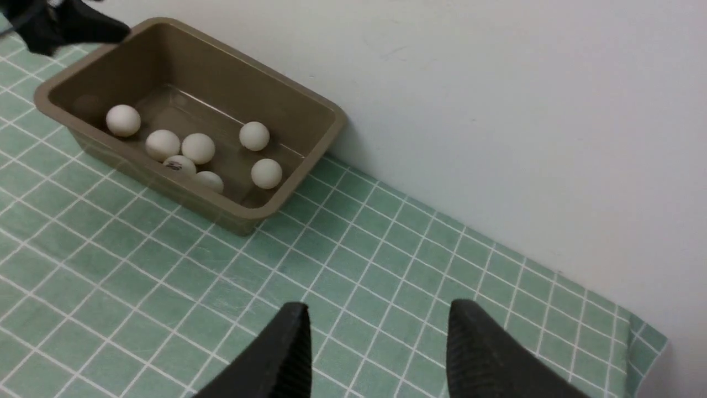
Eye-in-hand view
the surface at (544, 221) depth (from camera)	666 mm
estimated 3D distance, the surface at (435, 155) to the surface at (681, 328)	422 mm
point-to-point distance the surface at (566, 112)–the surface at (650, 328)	373 mm
